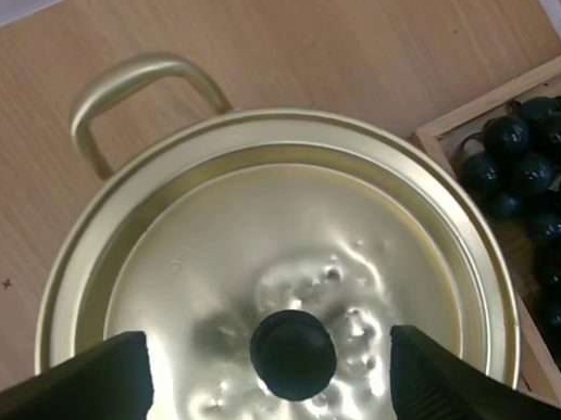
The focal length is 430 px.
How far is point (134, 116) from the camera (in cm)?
22.0
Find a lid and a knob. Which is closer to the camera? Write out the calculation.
Lid: at (214, 280), depth ≈ 15.1 cm
Knob: at (293, 354), depth ≈ 12.5 cm
Depths: 12.5 < 15.1
Closer to the camera: knob
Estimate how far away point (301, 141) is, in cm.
15.5
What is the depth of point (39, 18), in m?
0.216
